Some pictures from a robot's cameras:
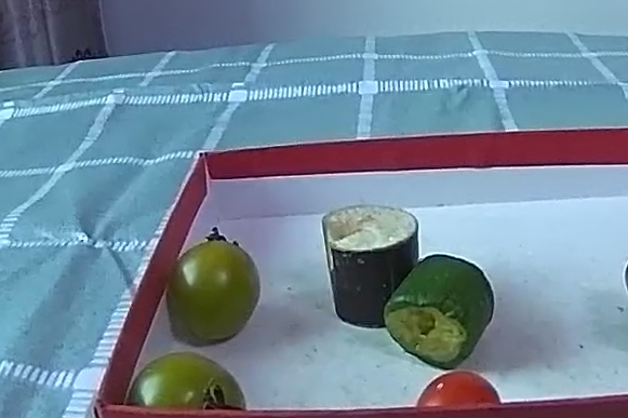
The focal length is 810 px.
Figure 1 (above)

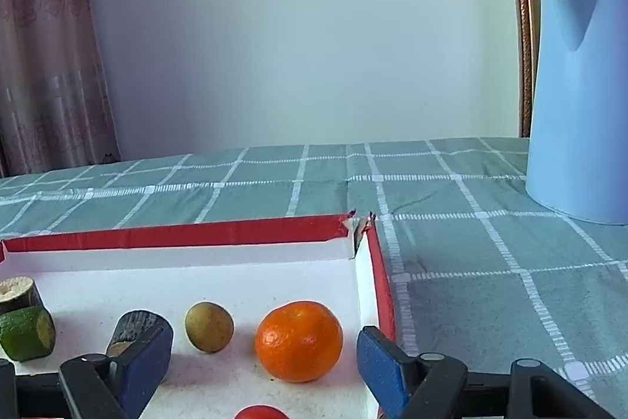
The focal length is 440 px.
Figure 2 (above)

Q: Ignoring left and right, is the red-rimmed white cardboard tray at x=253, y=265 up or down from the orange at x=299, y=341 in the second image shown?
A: Up
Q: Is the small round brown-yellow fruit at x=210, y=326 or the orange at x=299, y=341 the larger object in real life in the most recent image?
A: The orange
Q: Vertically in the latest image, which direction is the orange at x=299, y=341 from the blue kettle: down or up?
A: Down
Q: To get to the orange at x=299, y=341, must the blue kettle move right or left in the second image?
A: Left
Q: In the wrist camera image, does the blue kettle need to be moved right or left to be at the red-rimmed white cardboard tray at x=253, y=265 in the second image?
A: Left
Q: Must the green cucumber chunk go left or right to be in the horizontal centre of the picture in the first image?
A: Left
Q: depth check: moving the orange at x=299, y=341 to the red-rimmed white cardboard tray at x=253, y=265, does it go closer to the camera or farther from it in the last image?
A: Farther
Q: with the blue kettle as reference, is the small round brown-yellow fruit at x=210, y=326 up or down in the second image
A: Down
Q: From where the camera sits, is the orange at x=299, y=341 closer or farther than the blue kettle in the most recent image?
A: Closer
